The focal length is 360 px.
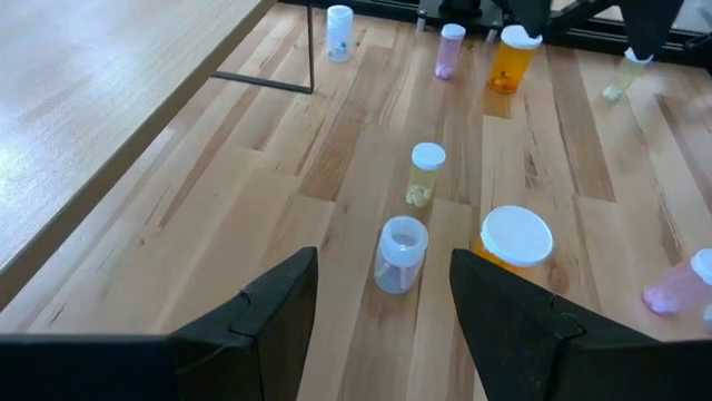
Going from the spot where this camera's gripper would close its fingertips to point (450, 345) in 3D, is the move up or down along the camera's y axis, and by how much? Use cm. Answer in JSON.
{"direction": "down", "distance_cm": 8.4}

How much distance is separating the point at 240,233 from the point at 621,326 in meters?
0.287

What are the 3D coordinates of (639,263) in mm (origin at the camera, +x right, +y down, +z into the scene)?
(243, 52, 309)

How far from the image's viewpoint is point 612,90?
452mm

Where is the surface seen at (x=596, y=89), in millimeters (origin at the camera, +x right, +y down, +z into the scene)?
(315, -150, 471)

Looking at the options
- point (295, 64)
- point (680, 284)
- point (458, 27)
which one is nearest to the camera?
point (680, 284)

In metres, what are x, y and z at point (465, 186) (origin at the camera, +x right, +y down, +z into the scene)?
(0.106, -0.017, 0.355)

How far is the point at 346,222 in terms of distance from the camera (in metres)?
0.322

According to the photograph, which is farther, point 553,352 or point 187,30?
point 187,30

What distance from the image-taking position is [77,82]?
0.191 meters

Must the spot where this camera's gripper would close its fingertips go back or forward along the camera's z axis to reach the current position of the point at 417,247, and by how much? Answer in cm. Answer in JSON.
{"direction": "forward", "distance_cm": 13.0}

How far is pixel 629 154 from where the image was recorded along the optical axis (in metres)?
0.395

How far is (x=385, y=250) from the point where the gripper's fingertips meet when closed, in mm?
137

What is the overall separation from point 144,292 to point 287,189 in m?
0.143

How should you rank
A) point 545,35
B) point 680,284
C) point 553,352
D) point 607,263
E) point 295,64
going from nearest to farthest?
point 553,352 → point 680,284 → point 607,263 → point 295,64 → point 545,35

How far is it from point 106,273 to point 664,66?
0.730 m

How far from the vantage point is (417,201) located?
0.331 metres

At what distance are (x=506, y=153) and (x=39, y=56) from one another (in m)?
0.389

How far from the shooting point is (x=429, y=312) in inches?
10.78

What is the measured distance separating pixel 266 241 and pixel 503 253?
0.612 feet

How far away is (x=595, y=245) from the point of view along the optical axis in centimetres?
31.8

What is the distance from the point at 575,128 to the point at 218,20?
0.394 meters

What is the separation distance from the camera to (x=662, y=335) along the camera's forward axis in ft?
0.885

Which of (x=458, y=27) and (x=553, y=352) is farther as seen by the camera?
(x=458, y=27)

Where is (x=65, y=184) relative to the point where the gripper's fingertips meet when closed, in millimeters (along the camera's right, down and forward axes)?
(-132, -27, 38)

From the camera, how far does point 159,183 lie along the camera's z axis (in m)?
0.339

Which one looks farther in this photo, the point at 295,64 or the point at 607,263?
the point at 295,64
